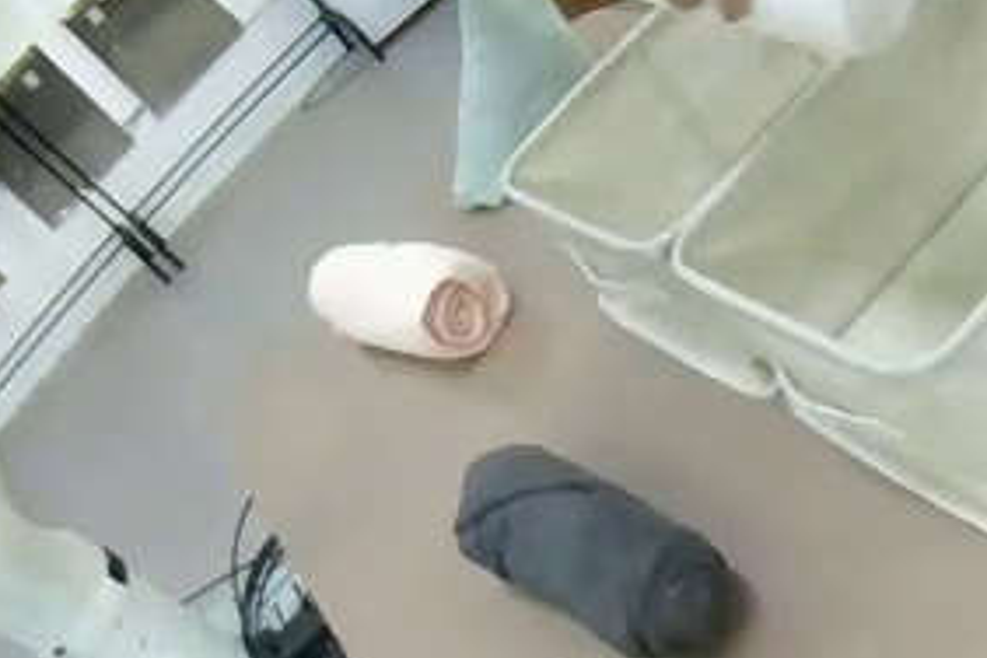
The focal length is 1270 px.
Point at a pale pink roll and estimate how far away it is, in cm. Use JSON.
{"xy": [407, 295], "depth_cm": 97.3}
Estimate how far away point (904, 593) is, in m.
0.651
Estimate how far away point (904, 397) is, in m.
0.564
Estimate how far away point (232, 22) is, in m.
4.096
